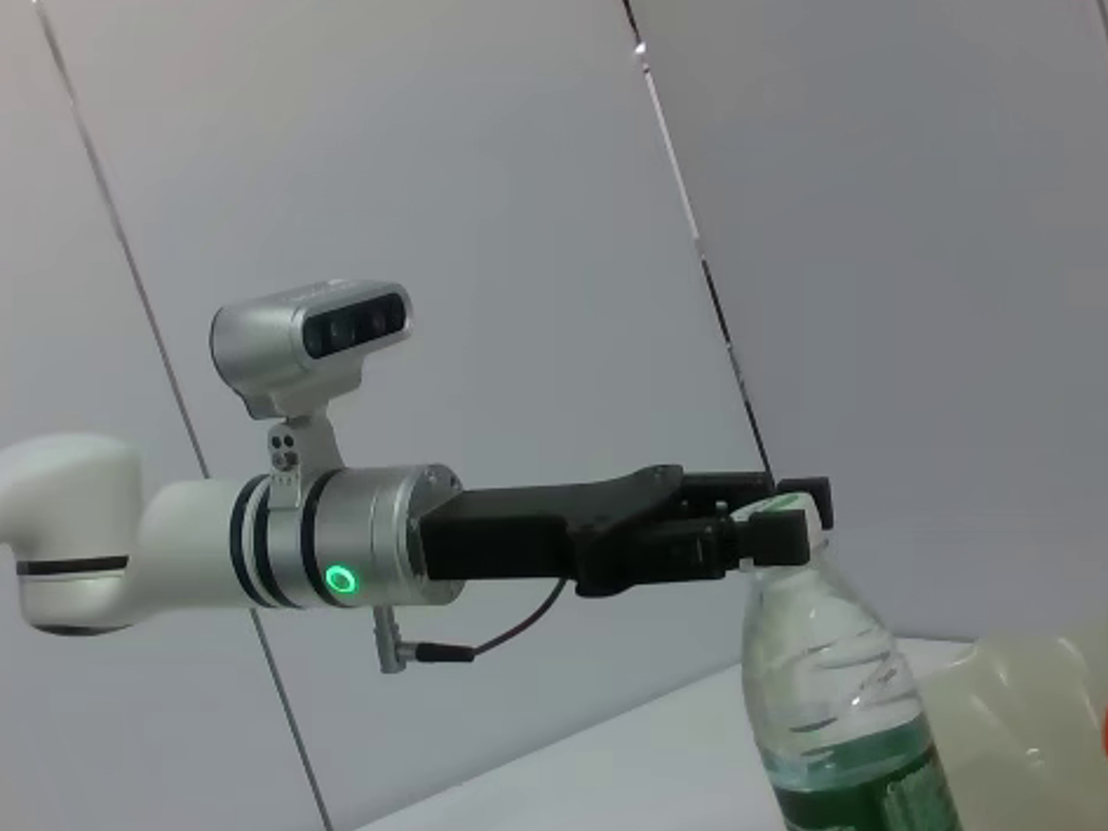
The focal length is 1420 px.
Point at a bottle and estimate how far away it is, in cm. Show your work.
Position in the image: (829, 688)
Opposite edges: (772, 781), (928, 729)
Span in the image = sqrt((928 - 772)^2 + (781 - 729)^2) = 164 px
Actual span ≈ 5.8 cm
Depth = focal length * actual span / span in the image = 1420 * 5.8 / 164 = 50.2 cm
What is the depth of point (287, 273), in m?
0.95
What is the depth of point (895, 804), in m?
0.50
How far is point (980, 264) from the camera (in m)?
0.80
